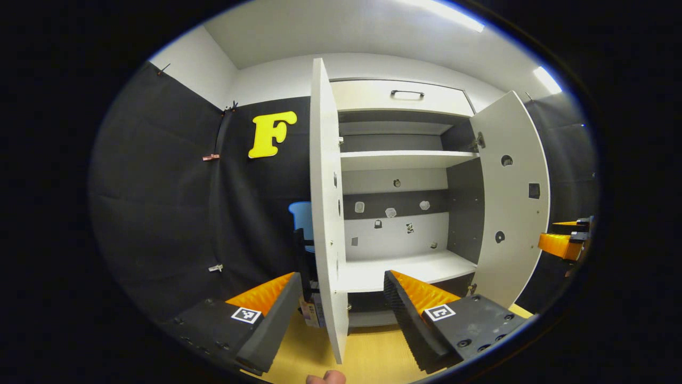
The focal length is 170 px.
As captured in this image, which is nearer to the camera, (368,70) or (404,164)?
(404,164)

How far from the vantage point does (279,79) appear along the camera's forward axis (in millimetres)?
822

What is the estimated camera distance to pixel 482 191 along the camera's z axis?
0.367m

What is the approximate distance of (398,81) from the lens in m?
0.425

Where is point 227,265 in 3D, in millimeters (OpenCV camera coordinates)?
(-633, 454, 725)

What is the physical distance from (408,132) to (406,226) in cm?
43.3

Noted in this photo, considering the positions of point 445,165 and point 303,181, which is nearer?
point 445,165

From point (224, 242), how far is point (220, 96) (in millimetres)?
1121

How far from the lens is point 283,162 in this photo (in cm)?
75.7

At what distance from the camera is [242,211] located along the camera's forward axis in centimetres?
75.2

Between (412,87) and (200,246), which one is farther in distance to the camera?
(200,246)

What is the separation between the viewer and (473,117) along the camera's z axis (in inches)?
14.70

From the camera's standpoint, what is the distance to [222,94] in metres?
0.810

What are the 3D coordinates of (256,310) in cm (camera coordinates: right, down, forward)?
(-5.2, 8.1, 7.2)

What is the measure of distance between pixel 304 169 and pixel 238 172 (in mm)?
362

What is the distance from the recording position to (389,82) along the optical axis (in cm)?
43.0

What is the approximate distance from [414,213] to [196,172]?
3.698ft
